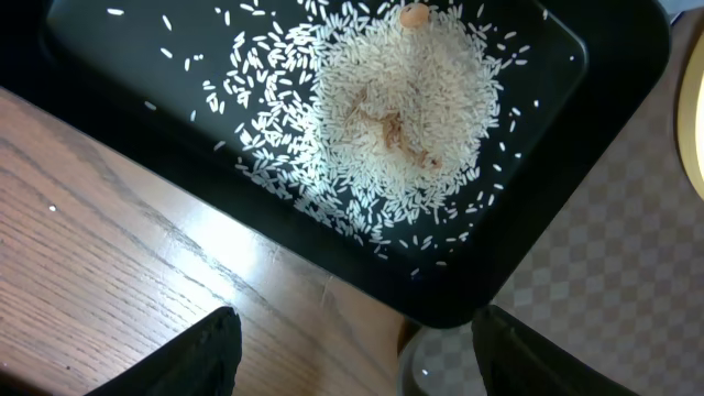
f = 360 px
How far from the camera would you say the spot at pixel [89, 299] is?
20.8 cm.
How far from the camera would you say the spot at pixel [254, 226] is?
16.7 cm.
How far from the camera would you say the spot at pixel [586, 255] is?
23.1 cm.
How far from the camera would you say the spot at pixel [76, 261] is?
20.2 cm.
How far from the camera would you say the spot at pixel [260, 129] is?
19.2 cm.
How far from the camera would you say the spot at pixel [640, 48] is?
17.4 cm.
